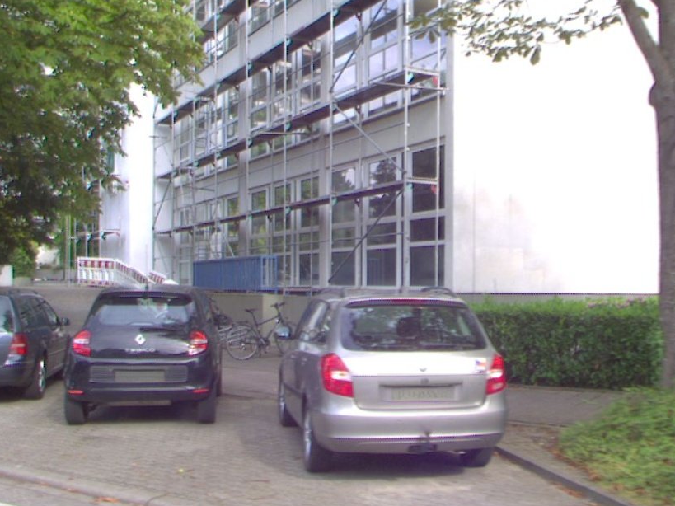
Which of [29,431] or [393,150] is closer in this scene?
[29,431]

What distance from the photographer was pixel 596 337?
1122 centimetres

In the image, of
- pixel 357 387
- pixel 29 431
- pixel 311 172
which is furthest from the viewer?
pixel 311 172

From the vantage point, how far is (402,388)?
6.12 metres

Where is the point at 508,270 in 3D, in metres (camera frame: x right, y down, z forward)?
(3.41, 0.33, 15.84)

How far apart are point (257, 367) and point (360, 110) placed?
6.33m

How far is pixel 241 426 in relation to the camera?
9139mm

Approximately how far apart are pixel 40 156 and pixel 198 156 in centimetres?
636

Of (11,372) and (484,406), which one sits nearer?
(484,406)

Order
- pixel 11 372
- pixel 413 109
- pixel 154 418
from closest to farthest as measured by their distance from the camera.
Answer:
pixel 154 418 → pixel 11 372 → pixel 413 109

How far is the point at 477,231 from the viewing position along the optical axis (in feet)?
51.1

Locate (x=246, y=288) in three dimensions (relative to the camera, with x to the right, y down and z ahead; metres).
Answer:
(-2.27, 0.88, 20.69)

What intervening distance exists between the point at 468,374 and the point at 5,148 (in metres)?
16.4

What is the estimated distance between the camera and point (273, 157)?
23.0 metres

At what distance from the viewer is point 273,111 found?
23512 mm

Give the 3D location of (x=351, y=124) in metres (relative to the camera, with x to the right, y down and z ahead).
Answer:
(0.37, -3.02, 19.89)

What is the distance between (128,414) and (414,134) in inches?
351

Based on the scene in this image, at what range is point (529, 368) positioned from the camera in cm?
1205

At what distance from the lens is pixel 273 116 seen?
23.2 meters

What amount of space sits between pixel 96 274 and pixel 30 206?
33.2 feet

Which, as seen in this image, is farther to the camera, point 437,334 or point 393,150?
point 393,150

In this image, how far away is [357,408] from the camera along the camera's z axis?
609 cm

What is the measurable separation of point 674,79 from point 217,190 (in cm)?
1906
